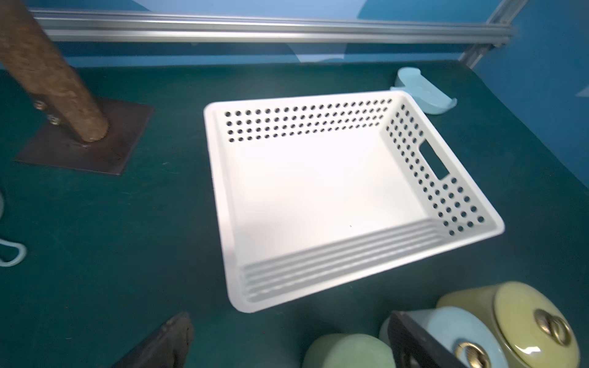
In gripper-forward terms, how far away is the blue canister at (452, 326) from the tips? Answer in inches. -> 2.1
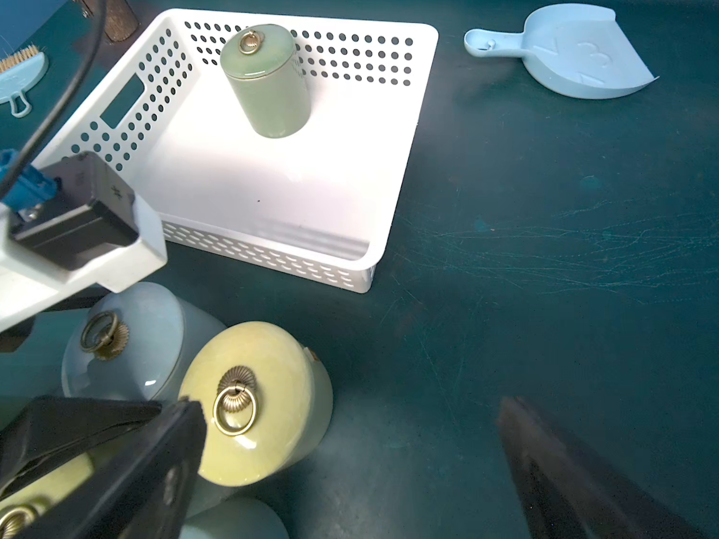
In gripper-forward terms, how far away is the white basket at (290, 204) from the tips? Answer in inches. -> 10.6
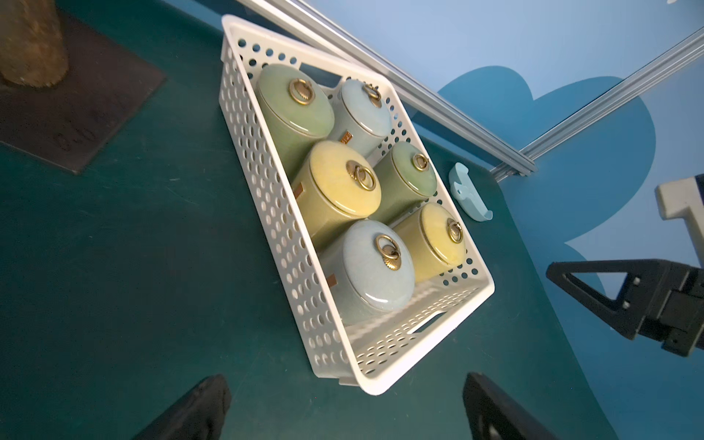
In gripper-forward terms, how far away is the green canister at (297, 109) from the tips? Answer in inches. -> 7.1
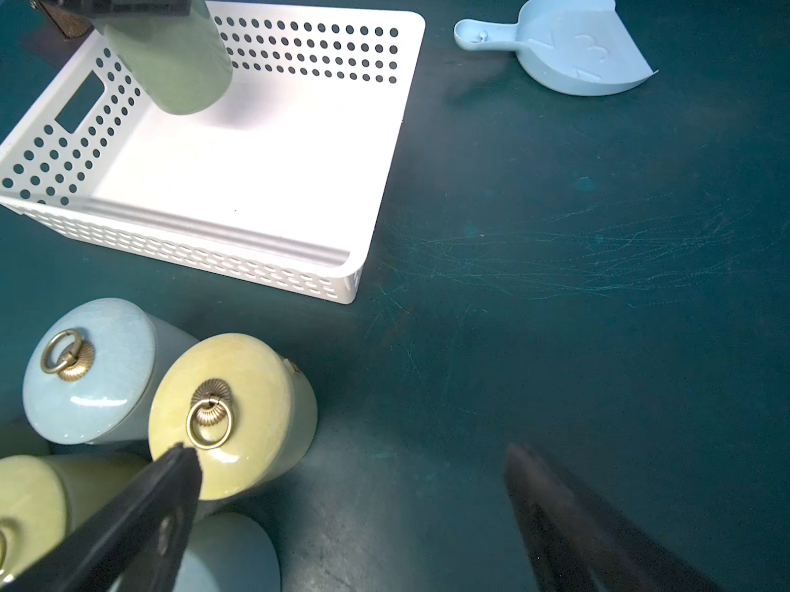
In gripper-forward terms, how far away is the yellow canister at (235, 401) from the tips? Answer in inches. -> 2.8
